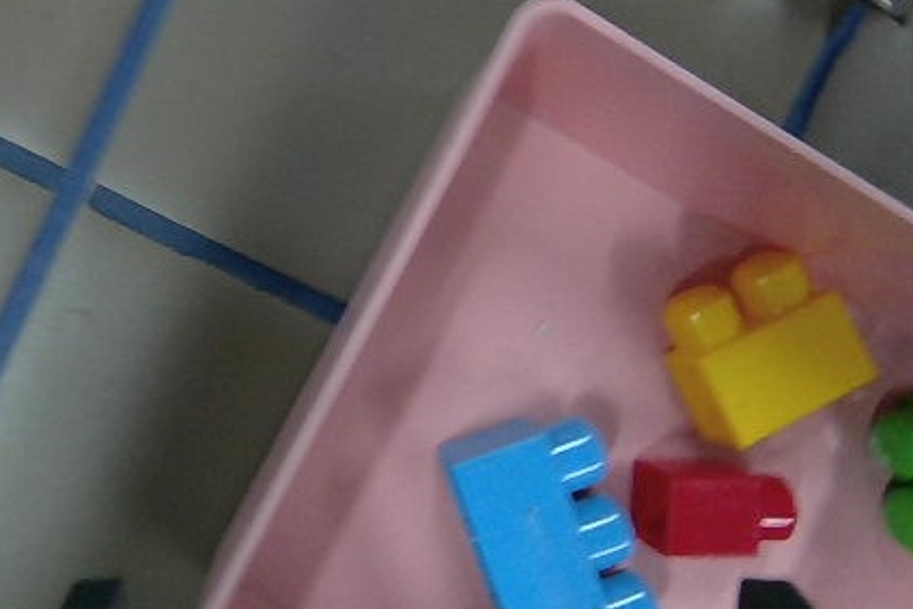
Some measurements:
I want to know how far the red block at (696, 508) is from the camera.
14.6 in or so.
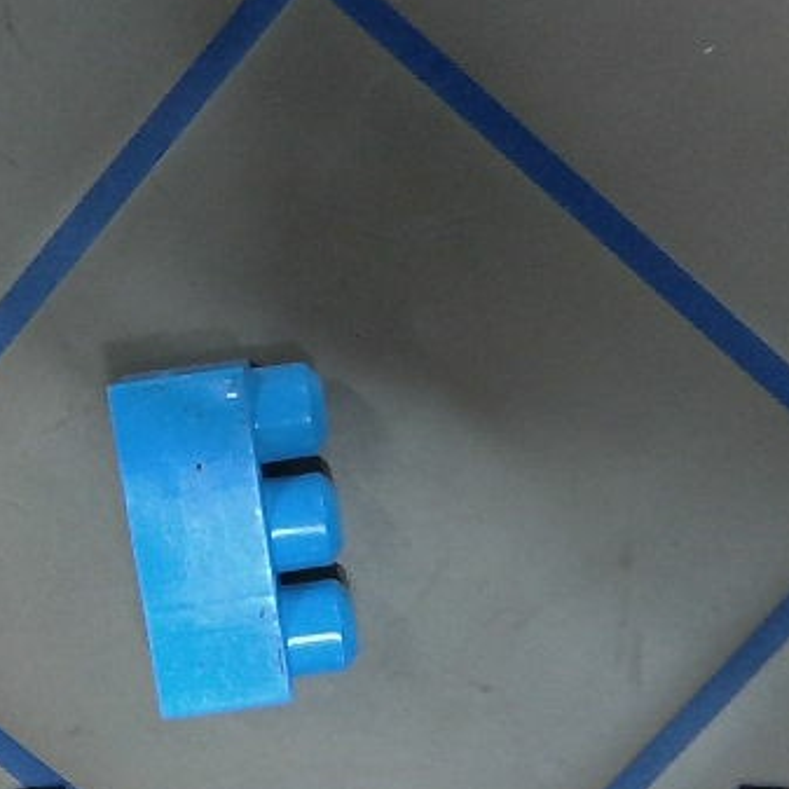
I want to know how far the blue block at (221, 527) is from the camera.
11.5 in or so.
